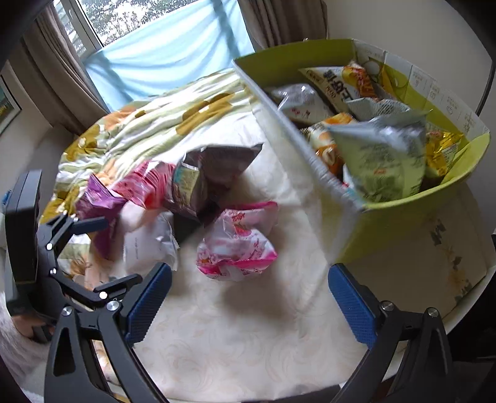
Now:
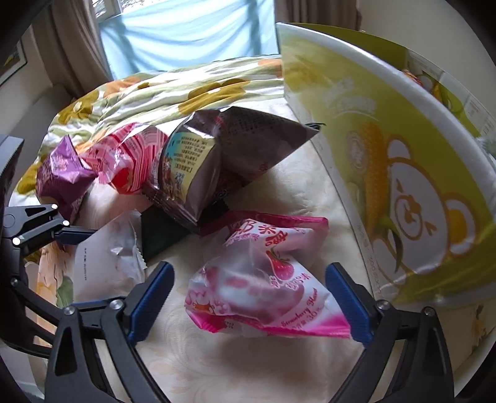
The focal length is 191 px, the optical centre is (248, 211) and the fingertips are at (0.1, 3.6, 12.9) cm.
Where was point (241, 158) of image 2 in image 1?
[218, 176]
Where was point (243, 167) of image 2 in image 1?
[221, 180]
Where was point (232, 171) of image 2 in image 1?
[216, 183]
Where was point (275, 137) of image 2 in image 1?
[235, 159]
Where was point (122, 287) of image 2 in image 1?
[163, 260]
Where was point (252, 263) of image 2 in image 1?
[224, 230]
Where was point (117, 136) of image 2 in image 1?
[138, 172]
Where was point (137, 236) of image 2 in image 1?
[171, 228]
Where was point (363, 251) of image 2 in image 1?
[311, 220]
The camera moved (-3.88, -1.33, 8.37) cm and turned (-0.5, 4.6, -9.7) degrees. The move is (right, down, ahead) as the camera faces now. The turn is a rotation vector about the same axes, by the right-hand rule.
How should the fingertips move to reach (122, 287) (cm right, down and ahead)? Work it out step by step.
Same point in image 1: (163, 260)
Lens distortion: too large to triangulate
Depth by eye ≈ 11.1 cm
Right of the camera ≈ -9.4 cm
Down from the camera ≈ 5.7 cm
From the fingertips = (right, down, depth) - fingertips = (-9.4, 5.7, 11.1) - (0.1, 3.6, 12.9) = (-9.5, 2.1, -1.8) cm
Would closing now pinch that exact spot? no
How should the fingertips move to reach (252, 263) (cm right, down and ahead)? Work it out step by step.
Same point in image 1: (224, 230)
Lens distortion: small
With the camera's turn undone = (224, 230) rotated by (0.5, -4.6, 9.7) degrees = (206, 223)
Shift in x = 206 - 252 = -46 px
Pixels from centre = 206 - 248 = -42 px
Depth = (focal length * move right - pixels from centre * move ahead) / shift = (191 * (-3.88) - (-42) * 8.37) / (-46) = (-741.08 - (-351.54)) / (-46) = -389.54 / (-46) = 8.5 cm
Right of the camera = (x - centre x) * depth / focal length = (252 - 248) * 8.5 / 191 = 0.2 cm
Down from the camera = (y - centre y) * depth / focal length = (263 - 211) * 8.5 / 191 = 2.3 cm
From the fingertips = (right, down, depth) - fingertips = (0.2, 2.3, 8.5) - (0.1, 3.6, 12.9) = (0.1, -1.3, -4.4) cm
Would closing now pinch that exact spot? no
